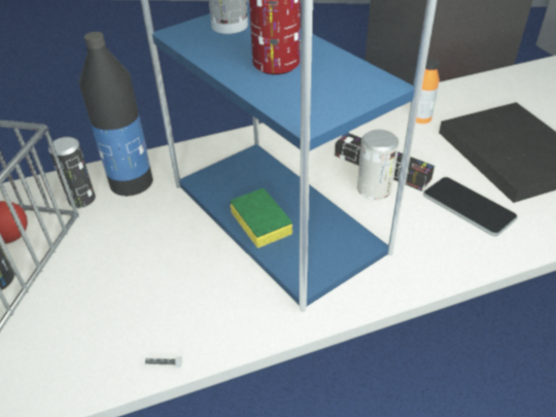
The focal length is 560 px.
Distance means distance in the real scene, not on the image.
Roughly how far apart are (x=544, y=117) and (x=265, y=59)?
78.4cm

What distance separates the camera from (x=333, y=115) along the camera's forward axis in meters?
0.701

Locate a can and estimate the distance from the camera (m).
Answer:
[74, 171], 1.006 m

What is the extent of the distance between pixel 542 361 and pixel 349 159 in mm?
1080

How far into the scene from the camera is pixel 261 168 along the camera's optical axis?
111.7cm

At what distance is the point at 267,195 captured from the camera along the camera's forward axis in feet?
3.314

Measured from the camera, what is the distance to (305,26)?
56.0cm

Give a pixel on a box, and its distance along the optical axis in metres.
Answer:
(518, 151), 1.112 metres

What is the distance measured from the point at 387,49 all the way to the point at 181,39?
1937 mm

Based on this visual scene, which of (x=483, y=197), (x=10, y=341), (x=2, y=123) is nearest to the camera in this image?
(x=10, y=341)

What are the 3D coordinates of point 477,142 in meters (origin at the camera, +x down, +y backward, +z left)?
(-0.133, -1.138, -0.402)

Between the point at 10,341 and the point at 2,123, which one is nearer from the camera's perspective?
the point at 10,341

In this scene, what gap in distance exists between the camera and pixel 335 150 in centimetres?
115.9

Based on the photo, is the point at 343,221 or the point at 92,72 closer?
the point at 92,72

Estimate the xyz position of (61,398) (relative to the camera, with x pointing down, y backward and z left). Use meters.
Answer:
(0.266, -0.769, 0.302)

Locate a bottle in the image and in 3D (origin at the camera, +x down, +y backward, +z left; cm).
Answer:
[114, 119], at (-15.5, -97.3, 28.6)

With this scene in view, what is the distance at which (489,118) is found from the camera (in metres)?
1.200

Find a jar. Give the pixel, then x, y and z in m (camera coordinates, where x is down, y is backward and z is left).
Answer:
[275,19], at (-0.244, -0.721, 0.003)

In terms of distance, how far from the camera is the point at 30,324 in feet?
2.835

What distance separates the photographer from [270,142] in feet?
3.975

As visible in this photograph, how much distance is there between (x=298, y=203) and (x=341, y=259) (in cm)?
15.9
